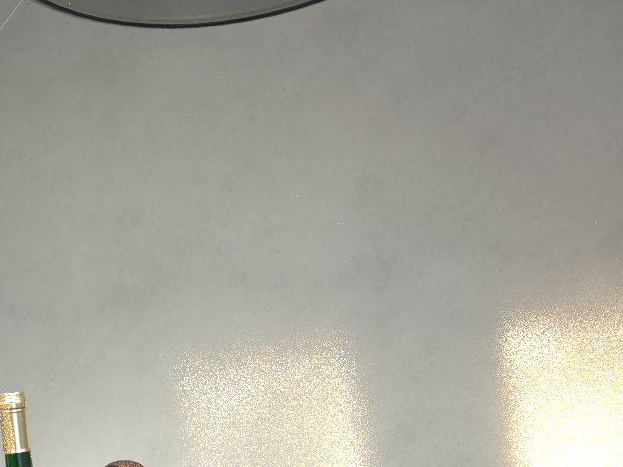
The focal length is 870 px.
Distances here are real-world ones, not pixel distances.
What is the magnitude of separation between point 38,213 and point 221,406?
4.80 ft

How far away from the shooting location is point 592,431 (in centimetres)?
447

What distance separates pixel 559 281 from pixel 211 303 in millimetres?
1763

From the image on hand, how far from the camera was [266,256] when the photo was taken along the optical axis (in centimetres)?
466

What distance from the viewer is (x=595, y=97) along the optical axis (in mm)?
4727

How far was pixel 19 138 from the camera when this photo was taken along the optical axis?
15.8 feet

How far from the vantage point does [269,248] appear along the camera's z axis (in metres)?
4.67

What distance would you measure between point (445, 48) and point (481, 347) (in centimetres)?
154

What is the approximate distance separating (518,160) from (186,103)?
1737mm

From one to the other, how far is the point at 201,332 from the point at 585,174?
82.4 inches

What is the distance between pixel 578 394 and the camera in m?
4.50

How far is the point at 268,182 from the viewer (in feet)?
15.5

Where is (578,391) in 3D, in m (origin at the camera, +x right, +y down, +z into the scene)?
(1.32, 0.80, 4.51)

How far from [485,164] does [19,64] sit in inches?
101

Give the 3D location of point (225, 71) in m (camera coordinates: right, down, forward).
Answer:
(-0.45, -0.85, 4.83)

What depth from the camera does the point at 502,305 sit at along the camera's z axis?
4.59 metres

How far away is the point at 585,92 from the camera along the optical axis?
15.5 ft

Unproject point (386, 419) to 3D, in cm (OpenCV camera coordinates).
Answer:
(38, 96, 451)
